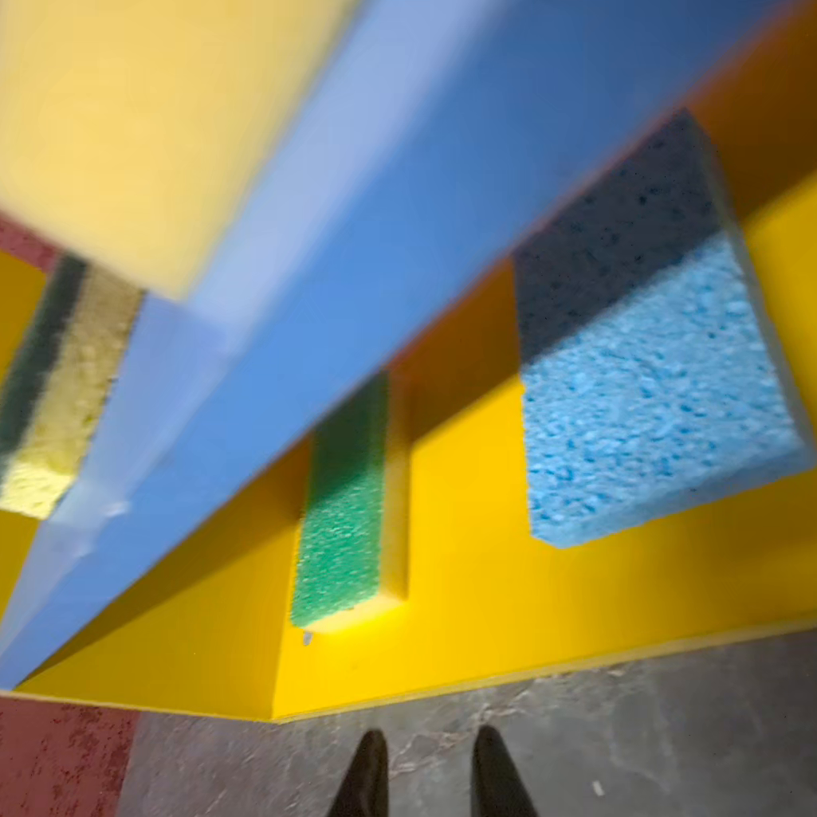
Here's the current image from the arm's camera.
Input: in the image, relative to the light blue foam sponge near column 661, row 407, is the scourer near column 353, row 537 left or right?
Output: left
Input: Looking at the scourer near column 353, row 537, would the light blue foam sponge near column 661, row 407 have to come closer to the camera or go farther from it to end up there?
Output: farther
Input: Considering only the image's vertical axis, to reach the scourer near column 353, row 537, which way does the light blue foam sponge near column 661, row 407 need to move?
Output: down
